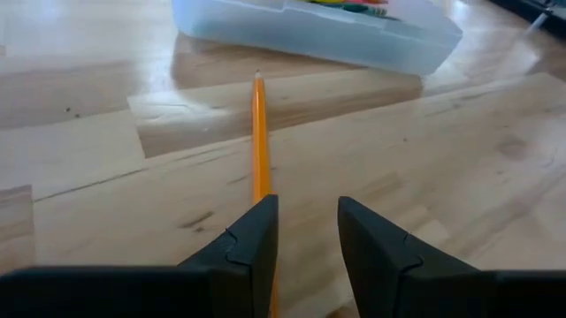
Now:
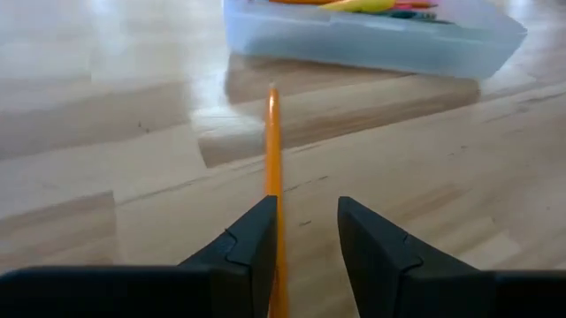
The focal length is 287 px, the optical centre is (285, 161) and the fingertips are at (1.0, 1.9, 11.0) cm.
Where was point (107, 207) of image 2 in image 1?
[24, 202]
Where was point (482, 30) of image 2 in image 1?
[425, 29]
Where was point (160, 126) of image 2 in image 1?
[93, 111]
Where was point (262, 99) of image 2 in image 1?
[212, 86]
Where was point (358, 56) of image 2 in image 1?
[310, 46]
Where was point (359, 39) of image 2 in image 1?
[312, 28]
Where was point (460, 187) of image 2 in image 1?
[400, 178]
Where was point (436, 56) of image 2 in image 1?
[384, 51]
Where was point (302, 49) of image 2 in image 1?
[254, 35]
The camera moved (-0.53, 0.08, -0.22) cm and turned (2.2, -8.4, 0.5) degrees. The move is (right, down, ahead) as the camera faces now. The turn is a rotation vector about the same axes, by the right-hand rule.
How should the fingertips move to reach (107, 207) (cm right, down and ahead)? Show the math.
In image 1: (24, 202)
Lens distortion: small
Corrected for the turn = (24, 202) rotated by (-2.2, 8.4, -0.5) degrees = (91, 210)
Disparity in x = 91 - 107 = -16 px
Pixels from centre = 91 - 285 = -194 px
Depth = (focal length * move right - pixels from centre * move ahead) / disparity = (287 * (-0.53) - (-194) * (-0.22)) / (-16) = (-152.11 - 42.68) / (-16) = -194.79 / (-16) = 12.2 cm
Right of the camera = (x - centre x) * depth / focal length = (107 - 285) * 12.2 / 287 = -7.6 cm
Down from the camera = (y - centre y) * depth / focal length = (207 - 161) * 12.2 / 287 = 2.0 cm
Offset = (right, down, depth) - fingertips = (-7.6, 2.0, 12.2) - (1.0, 1.9, 11.0) = (-8.6, 0.1, 1.2) cm
Between the fingers? no
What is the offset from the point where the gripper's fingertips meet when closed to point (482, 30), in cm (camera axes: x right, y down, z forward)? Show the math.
In image 1: (425, 29)
Lens distortion: small
Corrected for the turn = (425, 29) rotated by (-2.2, 8.4, -0.5) degrees = (477, 30)
Disparity in x = 477 - 482 = -5 px, too small to triangulate
Depth ≈ 18.7 cm
Right of the camera ≈ 13.0 cm
Down from the camera ≈ -8.6 cm
Offset = (right, down, depth) - fingertips = (13.0, -8.6, 18.7) - (1.0, 1.9, 11.0) = (12.0, -10.5, 7.7) cm
Between the fingers? no
